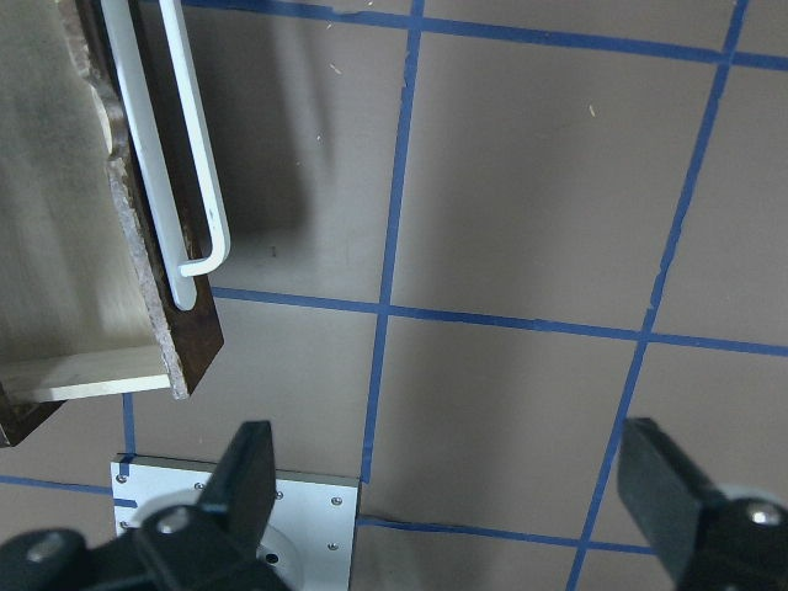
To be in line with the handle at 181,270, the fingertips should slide 14 centimeters left.
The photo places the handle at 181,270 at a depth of 33 centimeters.
